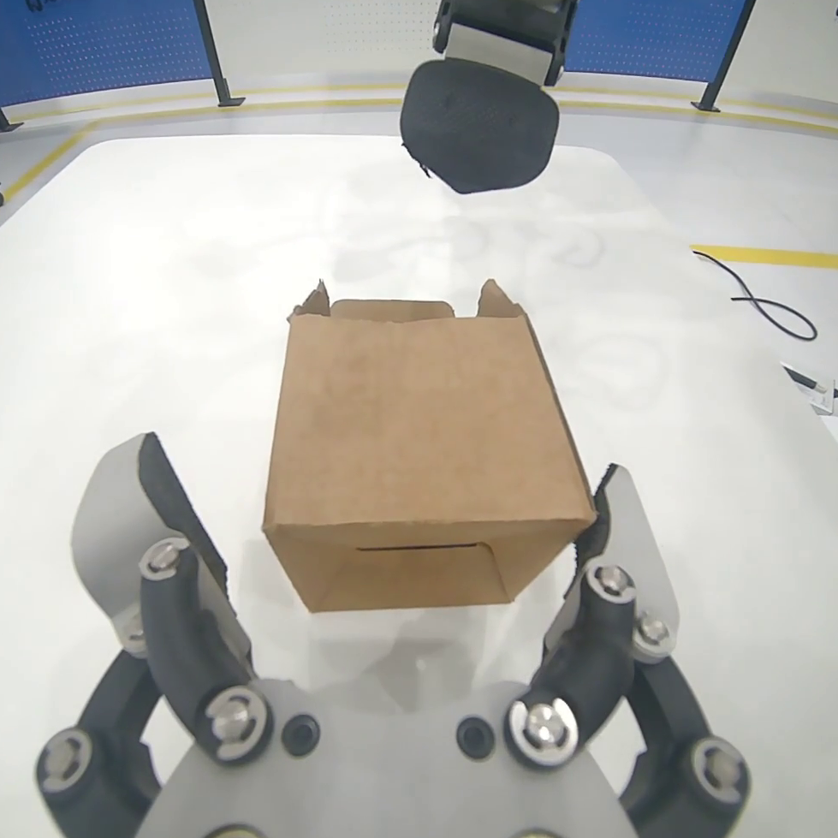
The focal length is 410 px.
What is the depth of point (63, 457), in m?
0.20
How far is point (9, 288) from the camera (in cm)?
28.2
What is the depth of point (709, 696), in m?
0.14
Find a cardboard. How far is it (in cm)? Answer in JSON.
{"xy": [428, 477], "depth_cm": 9.5}
